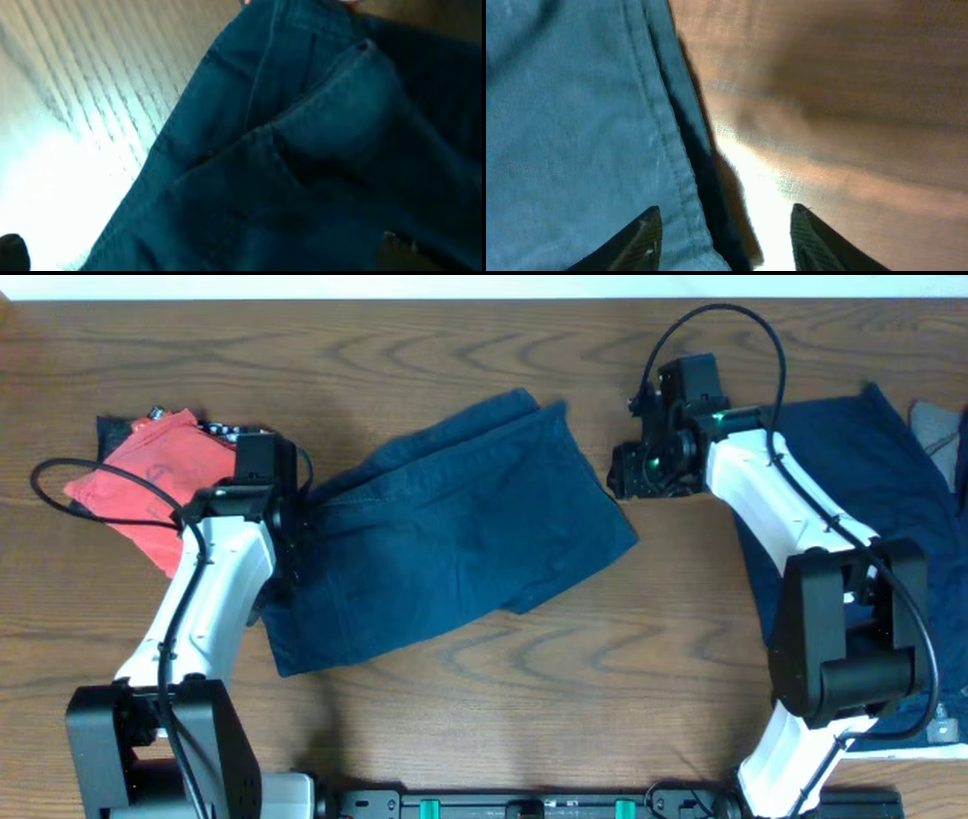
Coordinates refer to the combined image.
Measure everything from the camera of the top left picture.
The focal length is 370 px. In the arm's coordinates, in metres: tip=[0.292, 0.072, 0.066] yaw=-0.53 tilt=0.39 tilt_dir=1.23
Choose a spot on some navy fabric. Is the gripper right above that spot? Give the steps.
Navy fabric: pixel (315, 178)
Where the gripper would land: (213, 183)
Error right in the image ≈ 0.045 m
Error up in the image ≈ 0.003 m
Image right, in the arm's axes = (cos(yaw), sin(yaw)) = (cos(-0.53), sin(-0.53)) = (0.863, -0.506)
Image up, in the arm's axes = (-sin(yaw), cos(yaw)) = (0.506, 0.863)
Move = error right · image right + error up · image up = 0.045 · (0.863, -0.506) + 0.003 · (0.506, 0.863) = (0.040, -0.020) m
Goal = tip + move = (0.292, 0.072) + (0.040, -0.020) = (0.332, 0.052) m
Distance to move = √(0.040² + (-0.020)²) = 0.045 m
Lined up (within 0.02 m)? 0.045 ≥ 0.02, so no
